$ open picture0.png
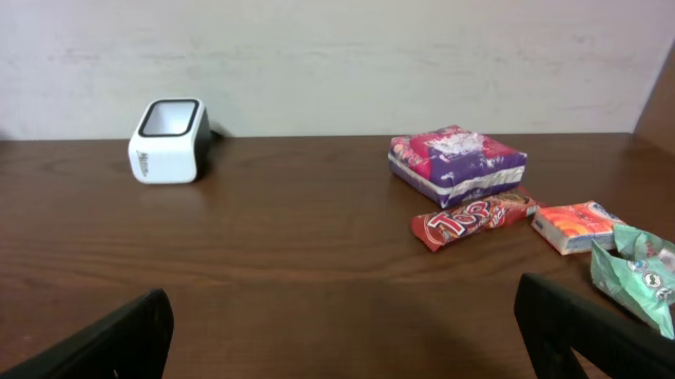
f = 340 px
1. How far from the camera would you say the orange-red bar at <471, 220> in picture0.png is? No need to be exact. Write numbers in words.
Thirty-seven centimetres.
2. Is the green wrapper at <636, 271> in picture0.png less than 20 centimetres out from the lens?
No.
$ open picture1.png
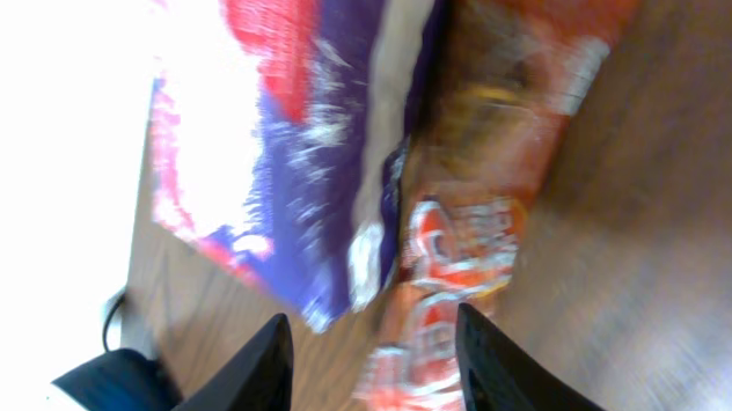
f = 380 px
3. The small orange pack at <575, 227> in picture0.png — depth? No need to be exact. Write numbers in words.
Thirty-four centimetres.
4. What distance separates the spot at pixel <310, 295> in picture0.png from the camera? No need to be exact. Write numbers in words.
Thirty-one centimetres.
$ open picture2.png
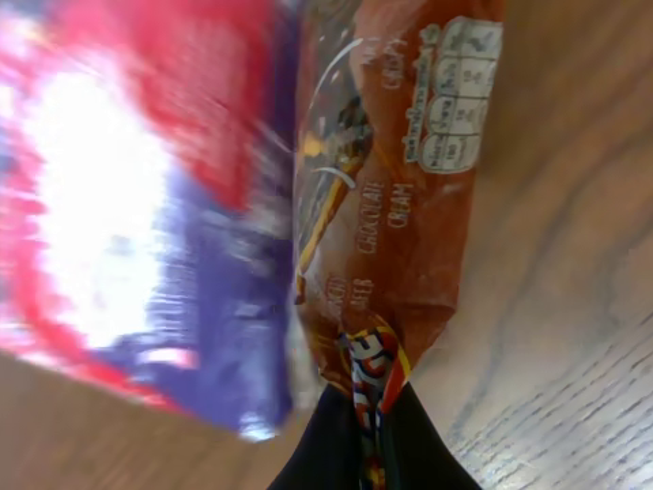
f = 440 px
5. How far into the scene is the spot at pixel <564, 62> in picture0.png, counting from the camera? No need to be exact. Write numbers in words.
Fifty-six centimetres.
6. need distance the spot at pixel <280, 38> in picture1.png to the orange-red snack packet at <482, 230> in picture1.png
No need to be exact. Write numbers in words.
Eight centimetres.
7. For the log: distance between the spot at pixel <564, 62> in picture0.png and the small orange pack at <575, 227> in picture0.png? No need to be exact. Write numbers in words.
Thirty-five centimetres.
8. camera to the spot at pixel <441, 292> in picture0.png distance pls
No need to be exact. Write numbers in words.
Thirty-one centimetres.
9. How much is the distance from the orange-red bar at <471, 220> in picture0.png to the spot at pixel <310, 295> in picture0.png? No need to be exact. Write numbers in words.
Nineteen centimetres.
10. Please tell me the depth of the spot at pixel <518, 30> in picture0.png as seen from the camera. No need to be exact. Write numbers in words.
Fifty-three centimetres.
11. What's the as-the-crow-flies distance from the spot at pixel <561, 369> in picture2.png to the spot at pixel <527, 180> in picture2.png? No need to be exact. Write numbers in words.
Six centimetres.
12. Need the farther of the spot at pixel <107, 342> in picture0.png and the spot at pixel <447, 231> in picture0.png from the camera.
The spot at pixel <447, 231> in picture0.png.
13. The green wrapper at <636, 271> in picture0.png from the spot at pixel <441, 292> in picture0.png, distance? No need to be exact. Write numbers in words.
Fifteen centimetres.
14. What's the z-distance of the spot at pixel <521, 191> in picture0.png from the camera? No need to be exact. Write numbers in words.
Forty-five centimetres.
